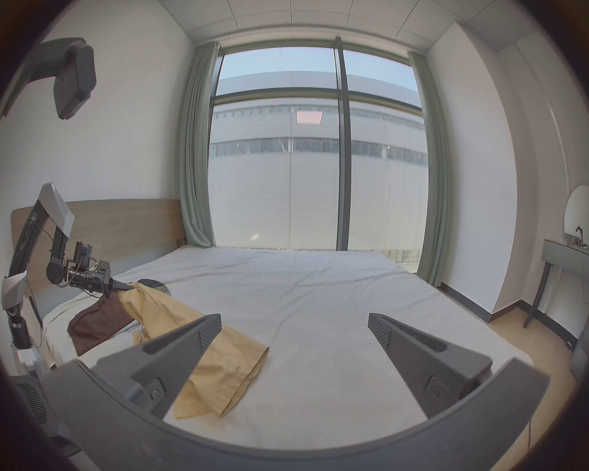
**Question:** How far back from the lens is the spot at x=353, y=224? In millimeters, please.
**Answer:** About 1442 millimeters.

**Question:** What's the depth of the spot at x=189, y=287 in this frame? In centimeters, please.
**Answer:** Around 69.1 centimeters.

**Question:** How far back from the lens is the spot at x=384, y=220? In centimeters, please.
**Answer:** Roughly 142.1 centimeters from the viewpoint.

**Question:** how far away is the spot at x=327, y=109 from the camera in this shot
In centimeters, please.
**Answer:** I'd say 137.4 centimeters.

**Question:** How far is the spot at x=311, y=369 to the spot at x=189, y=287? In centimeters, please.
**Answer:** I'd say 68.0 centimeters.

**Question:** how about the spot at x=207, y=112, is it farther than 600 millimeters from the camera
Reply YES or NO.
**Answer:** YES

